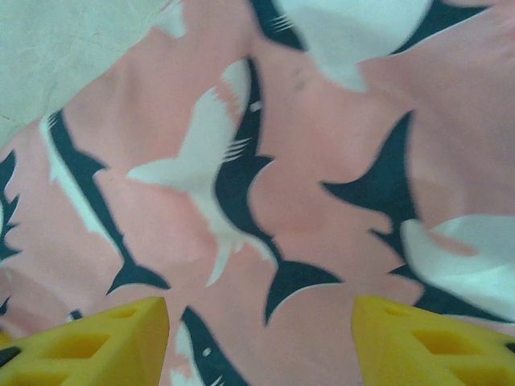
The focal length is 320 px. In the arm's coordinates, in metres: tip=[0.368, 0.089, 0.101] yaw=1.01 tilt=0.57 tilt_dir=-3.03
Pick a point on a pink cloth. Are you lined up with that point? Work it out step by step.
Pink cloth: pixel (438, 84)
Where the gripper would land: (317, 253)
Error right in the image ≈ 0.059 m
Error up in the image ≈ 0.085 m
Image right, in the arm's axes = (cos(yaw), sin(yaw)) = (cos(1.01), sin(1.01)) = (0.532, 0.847)
Image up, in the arm's axes = (-sin(yaw), cos(yaw)) = (-0.847, 0.532)
Move = error right × image right + error up × image up = 0.059 × (0.532, 0.847) + 0.085 × (-0.847, 0.532) = (-0.041, 0.095) m
Target = tip + move = (0.368, 0.089) + (-0.041, 0.095) = (0.327, 0.184) m
Distance to move = √((-0.041)² + 0.095²) = 0.103 m
Lined up (within 0.02 m)? 0.103 ≥ 0.02, so no
